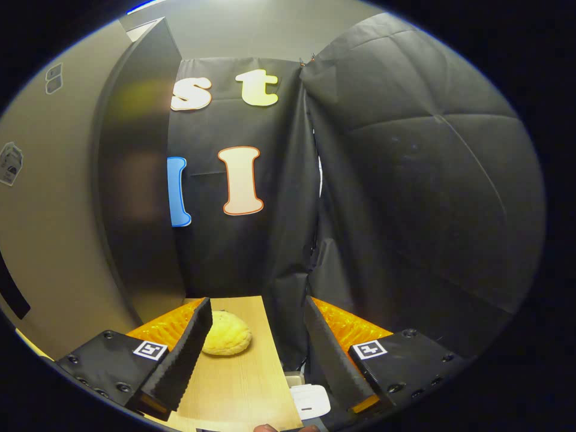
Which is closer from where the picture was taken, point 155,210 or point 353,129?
point 155,210

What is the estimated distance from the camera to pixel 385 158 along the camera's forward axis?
427 millimetres

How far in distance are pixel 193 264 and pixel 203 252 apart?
0.083m

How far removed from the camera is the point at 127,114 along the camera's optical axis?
20.9 centimetres

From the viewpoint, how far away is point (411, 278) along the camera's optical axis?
378 mm

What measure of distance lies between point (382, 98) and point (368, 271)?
1.861 feet

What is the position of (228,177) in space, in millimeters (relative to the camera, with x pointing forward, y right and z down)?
(713, -230, -172)

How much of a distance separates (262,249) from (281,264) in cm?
12.7

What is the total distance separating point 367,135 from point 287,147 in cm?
38.8

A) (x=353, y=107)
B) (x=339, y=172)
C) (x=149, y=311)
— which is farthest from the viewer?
(x=339, y=172)

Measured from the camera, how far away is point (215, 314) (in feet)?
1.672

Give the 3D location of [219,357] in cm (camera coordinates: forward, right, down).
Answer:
(41.6, -19.1, 50.4)

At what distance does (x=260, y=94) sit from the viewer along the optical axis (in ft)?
2.255

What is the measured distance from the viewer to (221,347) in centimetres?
40.3

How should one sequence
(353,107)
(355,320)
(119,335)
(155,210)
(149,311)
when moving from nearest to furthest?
(119,335)
(355,320)
(149,311)
(155,210)
(353,107)

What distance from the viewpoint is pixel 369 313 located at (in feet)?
1.738

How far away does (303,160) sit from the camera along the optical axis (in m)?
0.771

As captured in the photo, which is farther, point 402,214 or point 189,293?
point 189,293

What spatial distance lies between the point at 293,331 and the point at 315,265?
47.7 cm

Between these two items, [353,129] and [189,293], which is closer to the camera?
[353,129]

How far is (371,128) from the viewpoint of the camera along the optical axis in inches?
17.38

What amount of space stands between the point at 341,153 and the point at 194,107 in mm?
611

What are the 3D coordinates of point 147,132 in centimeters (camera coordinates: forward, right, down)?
(30.7, -30.5, -21.9)
